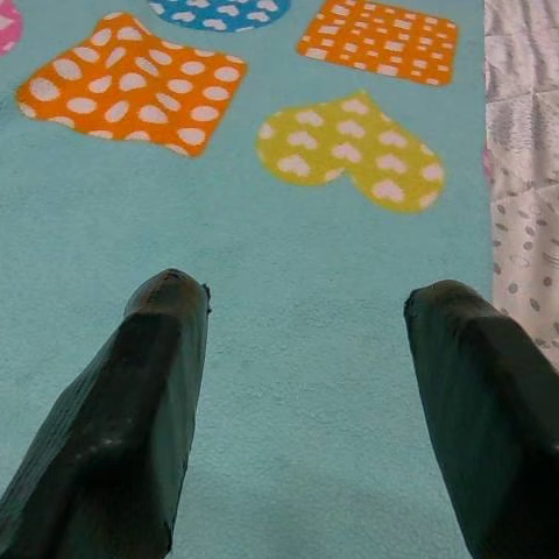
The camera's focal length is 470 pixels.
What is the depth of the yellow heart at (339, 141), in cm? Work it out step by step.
Real size ≈ 13.0 cm
Endpoints: (264, 121), (443, 169)
Size in pixels = sqrt((443 - 264)^2 + (169 - 121)^2) = 185 px
Depth = focal length * real size / size in pixels = 470 * 13.0 / 185 = 33.0 cm
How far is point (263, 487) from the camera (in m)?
0.190
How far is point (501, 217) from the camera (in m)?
0.313
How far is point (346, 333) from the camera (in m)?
0.236
